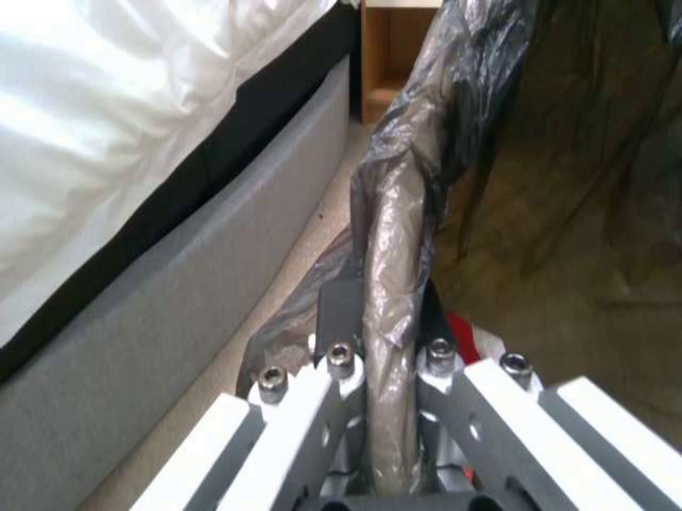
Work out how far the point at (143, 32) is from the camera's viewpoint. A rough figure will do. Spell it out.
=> Thirty-eight centimetres
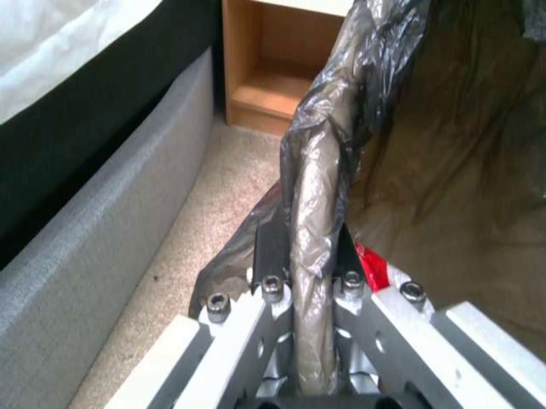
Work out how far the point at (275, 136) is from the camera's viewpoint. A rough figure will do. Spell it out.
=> Eighty-three centimetres
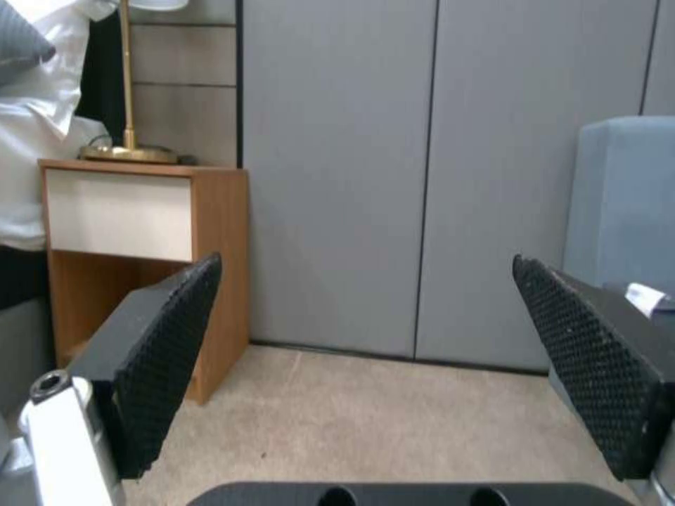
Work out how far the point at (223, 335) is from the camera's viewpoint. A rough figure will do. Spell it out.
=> Ninety-eight centimetres
